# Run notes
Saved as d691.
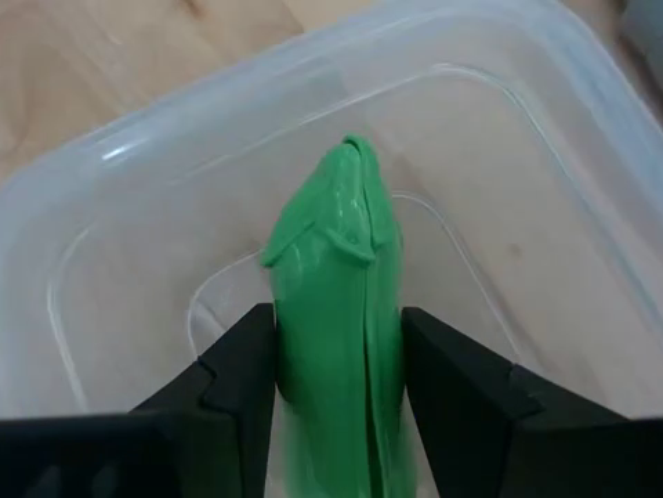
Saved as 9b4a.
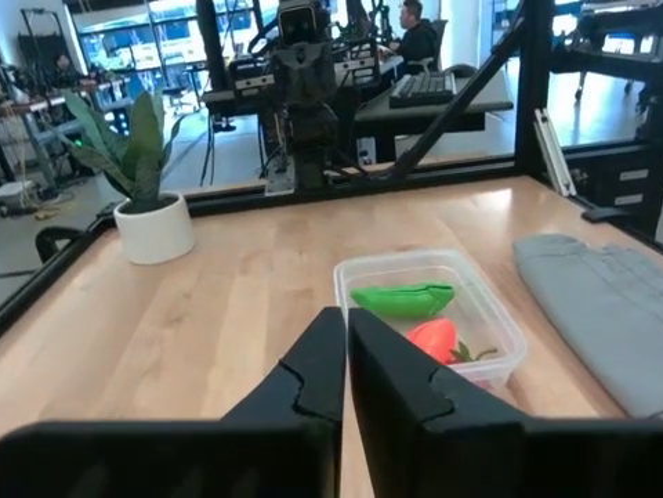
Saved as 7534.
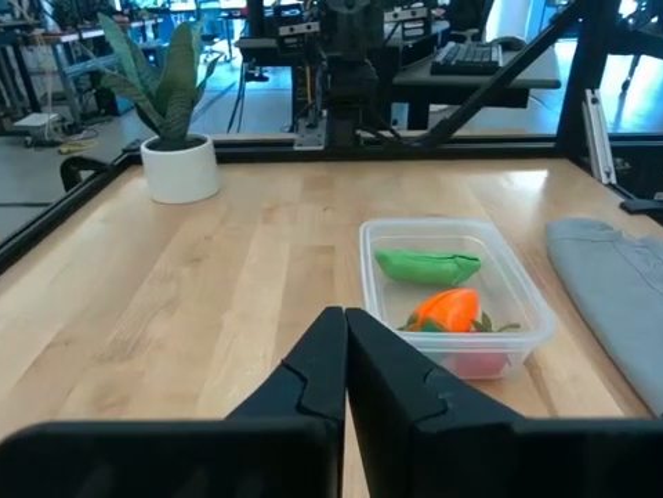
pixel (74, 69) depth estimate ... 140.6 in
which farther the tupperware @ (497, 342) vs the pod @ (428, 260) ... the pod
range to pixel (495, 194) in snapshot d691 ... 4.9 in
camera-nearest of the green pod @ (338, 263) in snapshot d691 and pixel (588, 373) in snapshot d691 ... the green pod @ (338, 263) in snapshot d691
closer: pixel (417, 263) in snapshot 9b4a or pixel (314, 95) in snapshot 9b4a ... pixel (417, 263) in snapshot 9b4a
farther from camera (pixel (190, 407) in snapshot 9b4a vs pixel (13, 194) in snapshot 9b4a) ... pixel (13, 194) in snapshot 9b4a
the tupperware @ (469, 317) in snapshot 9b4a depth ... 15.2 in
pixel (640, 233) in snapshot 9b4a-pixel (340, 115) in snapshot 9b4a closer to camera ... pixel (640, 233) in snapshot 9b4a
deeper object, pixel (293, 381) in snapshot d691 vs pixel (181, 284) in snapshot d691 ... pixel (181, 284) in snapshot d691
